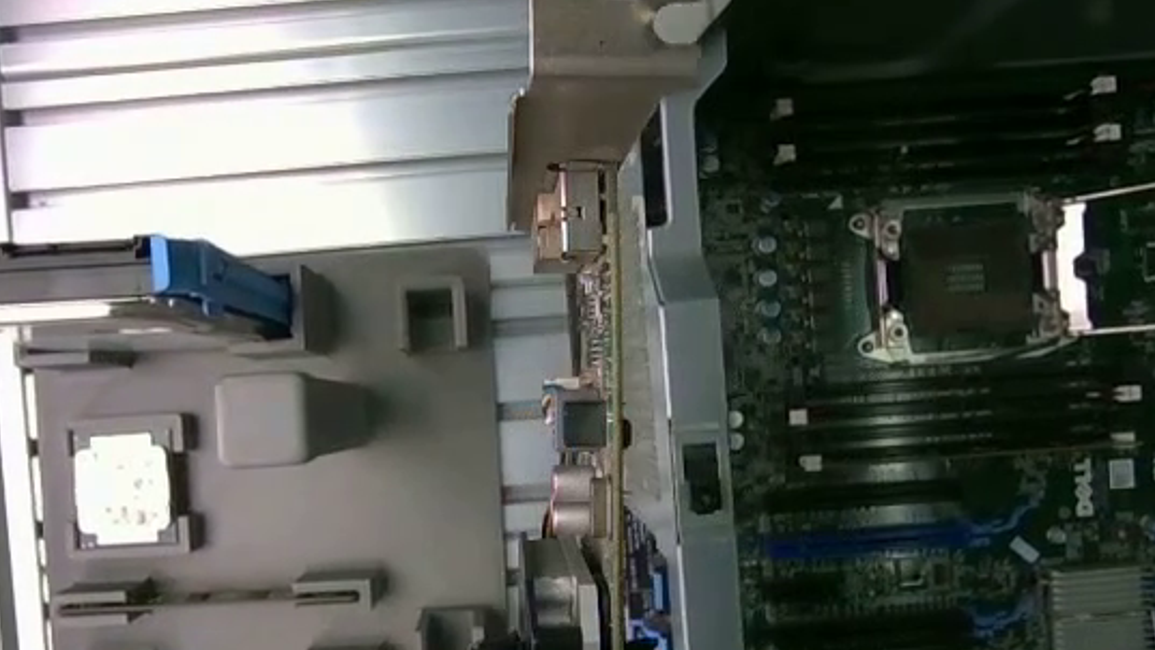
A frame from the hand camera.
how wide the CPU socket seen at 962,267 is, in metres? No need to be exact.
0.08 metres
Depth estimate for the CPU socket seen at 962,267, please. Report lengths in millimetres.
383 millimetres
